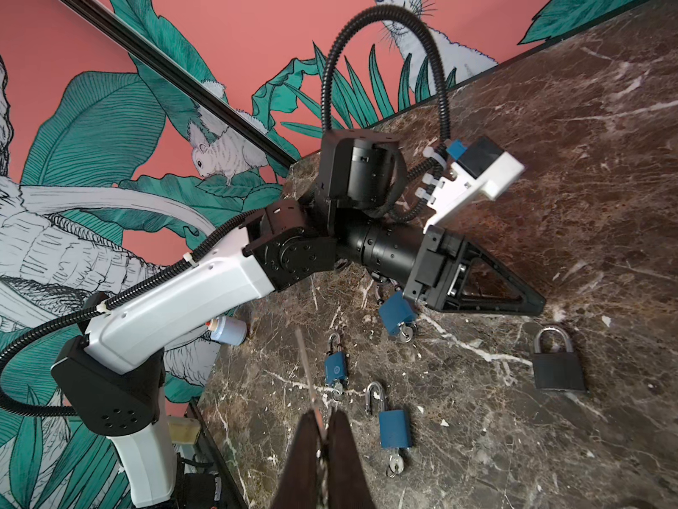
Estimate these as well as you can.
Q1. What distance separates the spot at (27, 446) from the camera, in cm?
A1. Its depth is about 55.3 cm.

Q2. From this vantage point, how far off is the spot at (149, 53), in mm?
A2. The spot at (149, 53) sits about 680 mm away.

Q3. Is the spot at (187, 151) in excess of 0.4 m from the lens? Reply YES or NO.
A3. YES.

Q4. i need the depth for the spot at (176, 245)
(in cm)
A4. 73.7 cm, roughly.

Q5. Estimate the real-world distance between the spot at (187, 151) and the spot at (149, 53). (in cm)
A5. I get 21.9 cm.

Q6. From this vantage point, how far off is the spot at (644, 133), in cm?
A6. I'd say 28.1 cm.

